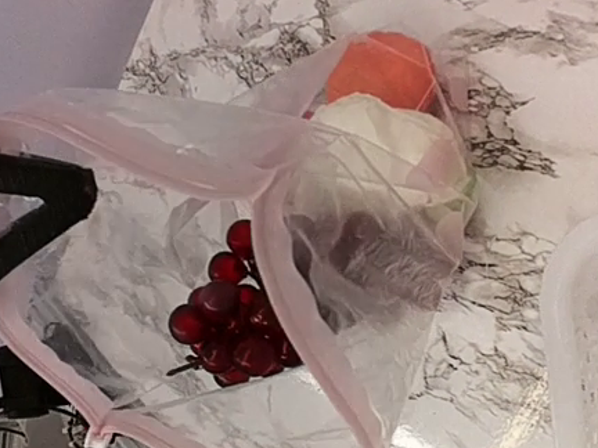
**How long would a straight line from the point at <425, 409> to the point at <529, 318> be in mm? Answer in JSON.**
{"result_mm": 100}

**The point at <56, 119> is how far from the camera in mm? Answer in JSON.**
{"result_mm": 122}

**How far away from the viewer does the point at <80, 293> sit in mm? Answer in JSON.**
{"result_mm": 608}

